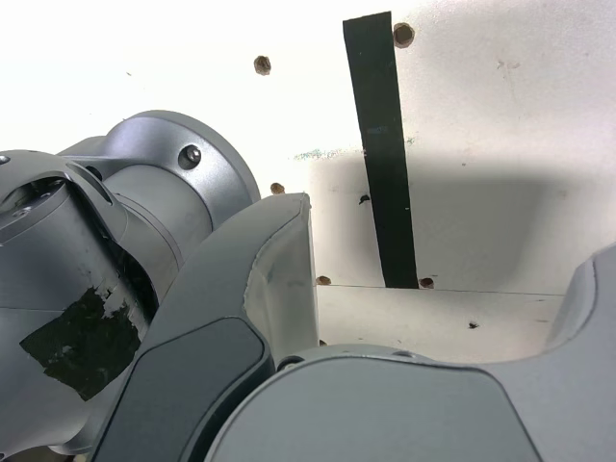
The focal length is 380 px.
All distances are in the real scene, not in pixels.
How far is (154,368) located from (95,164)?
176 mm

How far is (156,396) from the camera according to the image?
0.207 feet

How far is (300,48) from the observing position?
0.166 meters

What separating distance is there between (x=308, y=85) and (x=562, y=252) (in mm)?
150

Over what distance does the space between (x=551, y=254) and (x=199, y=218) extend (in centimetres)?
18.5

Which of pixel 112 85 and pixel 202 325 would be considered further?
pixel 112 85

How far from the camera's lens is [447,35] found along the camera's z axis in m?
0.147

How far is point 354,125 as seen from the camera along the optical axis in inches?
7.07

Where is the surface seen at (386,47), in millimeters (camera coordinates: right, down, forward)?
(34, -77, 156)

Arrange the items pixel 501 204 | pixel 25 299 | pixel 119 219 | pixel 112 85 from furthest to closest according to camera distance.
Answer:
pixel 112 85, pixel 501 204, pixel 119 219, pixel 25 299

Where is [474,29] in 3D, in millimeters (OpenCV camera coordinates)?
(65, -78, 143)

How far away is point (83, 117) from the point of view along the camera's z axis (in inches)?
8.87

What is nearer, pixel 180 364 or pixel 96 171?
pixel 180 364

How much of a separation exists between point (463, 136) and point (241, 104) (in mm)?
108

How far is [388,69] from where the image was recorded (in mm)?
161

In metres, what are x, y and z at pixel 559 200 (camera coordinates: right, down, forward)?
(0.118, -0.014, 0.172)

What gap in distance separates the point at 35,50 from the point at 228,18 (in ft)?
0.403

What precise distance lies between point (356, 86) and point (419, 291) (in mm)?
127

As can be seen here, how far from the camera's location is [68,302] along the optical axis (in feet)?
0.458

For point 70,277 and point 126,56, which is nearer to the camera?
point 70,277

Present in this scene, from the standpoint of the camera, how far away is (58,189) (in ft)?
0.442

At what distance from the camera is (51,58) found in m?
0.207

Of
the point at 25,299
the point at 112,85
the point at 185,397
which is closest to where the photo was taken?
the point at 185,397
